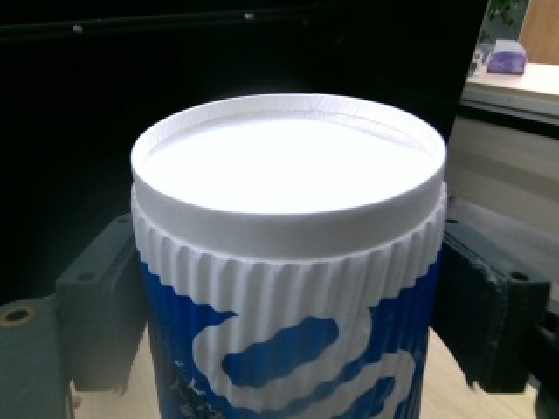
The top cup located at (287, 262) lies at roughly 2.2 in from the camera.
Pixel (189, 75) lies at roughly 46.0 in from the camera.
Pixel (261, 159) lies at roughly 2.8 in from the camera.
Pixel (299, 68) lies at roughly 54.1 in from the camera.
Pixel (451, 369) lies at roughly 19.4 in from the camera.
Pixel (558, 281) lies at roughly 62.9 in from the camera.
